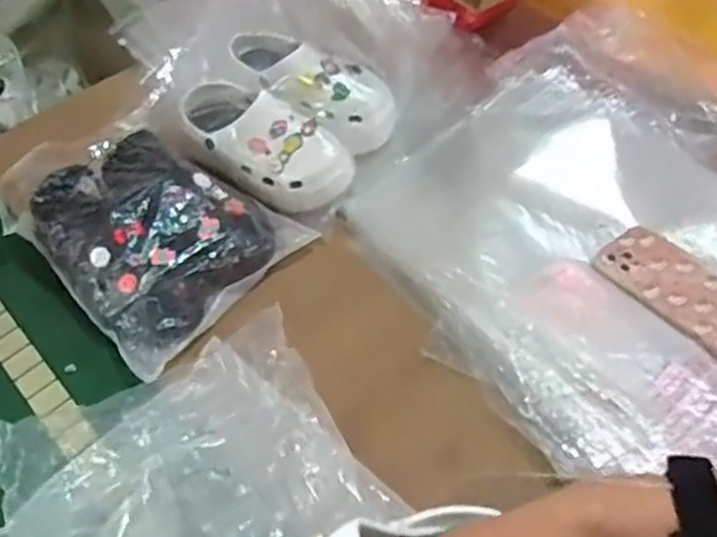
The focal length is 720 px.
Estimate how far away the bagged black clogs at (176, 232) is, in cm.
85.7
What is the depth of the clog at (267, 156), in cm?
88.0
